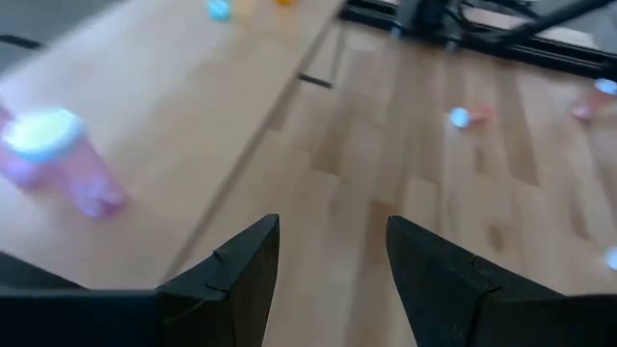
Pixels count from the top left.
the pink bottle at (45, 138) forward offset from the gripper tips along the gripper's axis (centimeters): 3.0
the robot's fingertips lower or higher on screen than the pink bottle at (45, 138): lower
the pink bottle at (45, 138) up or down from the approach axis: up
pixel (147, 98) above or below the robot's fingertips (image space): above
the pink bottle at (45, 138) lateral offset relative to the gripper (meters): 0.121 to the left
